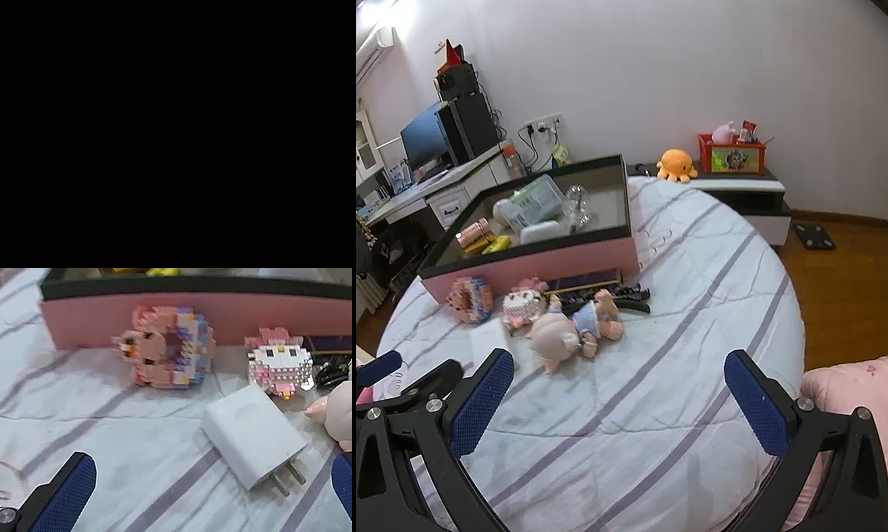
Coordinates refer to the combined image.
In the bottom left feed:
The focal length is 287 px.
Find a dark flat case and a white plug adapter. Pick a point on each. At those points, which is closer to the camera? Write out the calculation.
Dark flat case: pixel (341, 344), depth ≈ 20.8 cm
White plug adapter: pixel (254, 438), depth ≈ 14.3 cm
Comparison: 14.3 < 20.8
Closer to the camera: white plug adapter
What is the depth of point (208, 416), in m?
0.15
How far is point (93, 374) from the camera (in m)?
0.18
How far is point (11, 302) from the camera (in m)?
0.23
